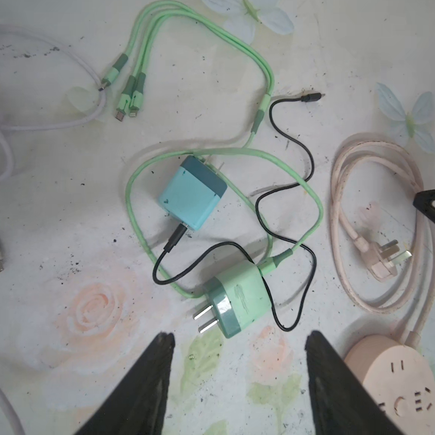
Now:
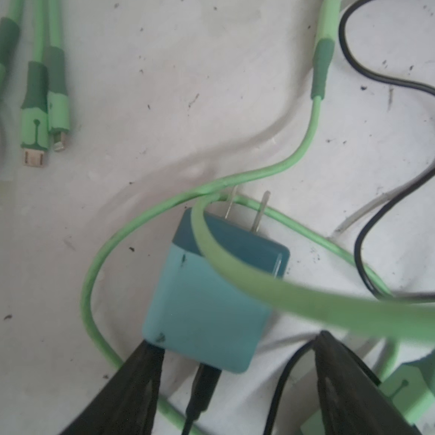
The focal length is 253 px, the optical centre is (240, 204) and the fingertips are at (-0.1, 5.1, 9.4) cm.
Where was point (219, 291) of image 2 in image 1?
[195, 191]
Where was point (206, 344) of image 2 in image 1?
[184, 211]
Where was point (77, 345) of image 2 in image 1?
[113, 208]
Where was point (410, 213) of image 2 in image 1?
[287, 198]
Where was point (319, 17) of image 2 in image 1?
[261, 100]
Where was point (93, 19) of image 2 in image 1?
[161, 67]
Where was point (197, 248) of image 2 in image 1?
[191, 170]
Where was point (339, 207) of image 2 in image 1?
[254, 185]
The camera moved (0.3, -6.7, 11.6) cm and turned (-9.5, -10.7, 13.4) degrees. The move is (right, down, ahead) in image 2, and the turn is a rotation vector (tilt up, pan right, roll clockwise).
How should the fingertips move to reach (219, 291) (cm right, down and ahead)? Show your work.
In image 1: (195, 191)
Lens distortion: small
With the camera's turn undone = (195, 191) rotated by (9.5, 10.7, -13.4) degrees = (235, 154)
Disparity in y = 154 - 291 = -137 px
Pixels from centre = 154 - 204 = -50 px
Depth = (focal length · move down - pixels from centre · move ahead) / disparity = (253 · (-6.7) - (-50) · 11.6) / (-137) = (-1695.1 - (-580)) / (-137) = -1115.1 / (-137) = 8.1 cm
Right of the camera = (x - centre x) · depth / focal length = (219 - 240) · 8.1 / 253 = -0.7 cm
Down from the camera = (y - centre y) · depth / focal length = (291 - 204) · 8.1 / 253 = 2.8 cm
Offset = (right, down, depth) - fingertips = (-0.7, 2.8, 8.1) - (-0.1, 5.1, 9.4) = (-0.6, -2.3, -1.3) cm
Would the fingertips close on that exact spot? no
